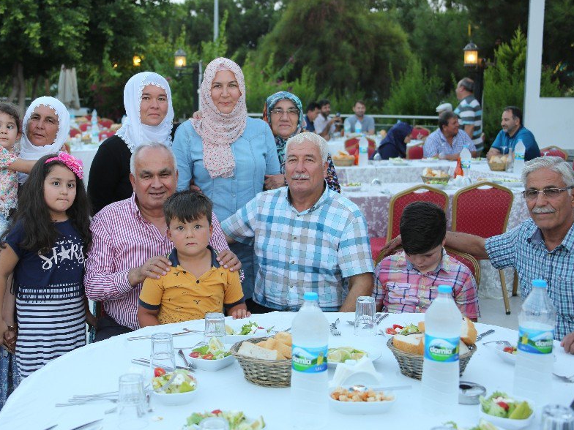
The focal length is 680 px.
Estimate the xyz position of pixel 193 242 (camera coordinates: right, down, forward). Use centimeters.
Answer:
(-37, 11, 269)

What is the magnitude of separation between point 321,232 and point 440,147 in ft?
19.4

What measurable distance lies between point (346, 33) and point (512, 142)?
1929 centimetres

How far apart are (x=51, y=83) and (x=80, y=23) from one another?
11.7 m

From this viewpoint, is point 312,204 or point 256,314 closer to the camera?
point 256,314

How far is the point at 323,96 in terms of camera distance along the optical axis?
66.6 ft

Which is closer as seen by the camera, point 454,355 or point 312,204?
point 454,355

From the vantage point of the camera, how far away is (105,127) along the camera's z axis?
45.1 ft

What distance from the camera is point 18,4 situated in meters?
14.6

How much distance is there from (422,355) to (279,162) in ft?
7.00

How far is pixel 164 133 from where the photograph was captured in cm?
371

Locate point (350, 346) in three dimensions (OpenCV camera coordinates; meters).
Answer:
(0.20, 0.43, 2.21)

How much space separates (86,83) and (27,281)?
22.9 m

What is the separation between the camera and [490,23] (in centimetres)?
1960

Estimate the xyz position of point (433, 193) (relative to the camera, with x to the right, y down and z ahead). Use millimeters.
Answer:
(1121, -166, 5251)

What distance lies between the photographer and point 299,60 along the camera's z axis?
26.5 m

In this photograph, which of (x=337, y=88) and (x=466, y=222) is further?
(x=337, y=88)

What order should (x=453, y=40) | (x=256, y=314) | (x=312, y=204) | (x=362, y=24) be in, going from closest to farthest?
(x=256, y=314) → (x=312, y=204) → (x=453, y=40) → (x=362, y=24)

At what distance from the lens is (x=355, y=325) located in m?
2.39

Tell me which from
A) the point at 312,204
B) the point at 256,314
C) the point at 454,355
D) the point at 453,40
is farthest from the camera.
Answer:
the point at 453,40

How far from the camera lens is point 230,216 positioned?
11.2 ft

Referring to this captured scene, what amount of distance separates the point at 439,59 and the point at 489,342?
22.0 meters

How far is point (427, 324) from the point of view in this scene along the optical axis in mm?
1808
